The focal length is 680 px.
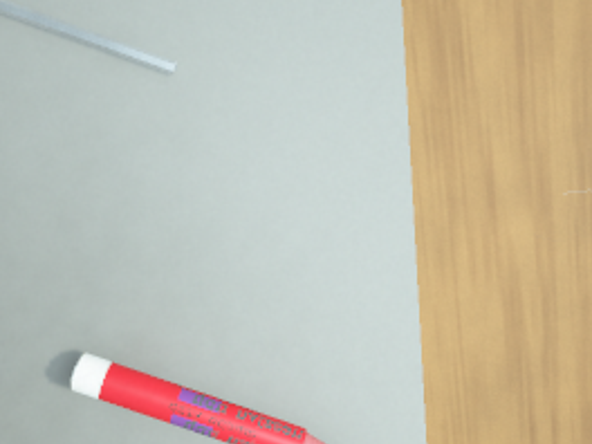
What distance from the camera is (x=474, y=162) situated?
0.885 ft

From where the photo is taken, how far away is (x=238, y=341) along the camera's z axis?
280 millimetres

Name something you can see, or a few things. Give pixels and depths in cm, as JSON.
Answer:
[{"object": "marker", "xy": [202, 413], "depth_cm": 26.8}]

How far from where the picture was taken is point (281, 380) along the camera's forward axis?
28.2 centimetres

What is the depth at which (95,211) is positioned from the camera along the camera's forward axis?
0.274 metres

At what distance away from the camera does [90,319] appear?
0.919 feet

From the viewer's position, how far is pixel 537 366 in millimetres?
279
